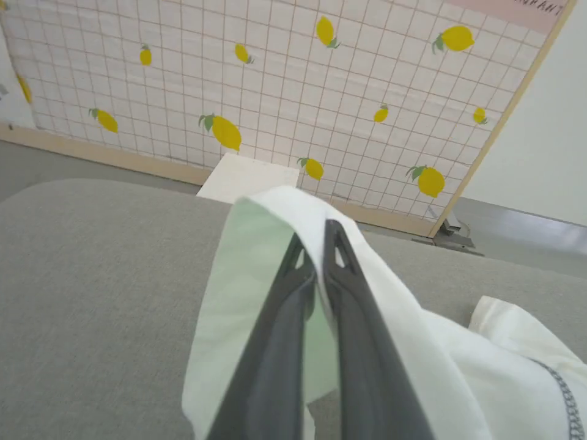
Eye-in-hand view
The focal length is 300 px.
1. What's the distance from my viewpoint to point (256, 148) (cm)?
84 cm
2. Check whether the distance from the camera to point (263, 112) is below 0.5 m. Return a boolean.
false
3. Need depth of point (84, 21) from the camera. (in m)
0.68 m
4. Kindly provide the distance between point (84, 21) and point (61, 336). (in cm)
78 cm
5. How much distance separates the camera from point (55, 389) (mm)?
190 mm
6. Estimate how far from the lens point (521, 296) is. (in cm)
33 cm
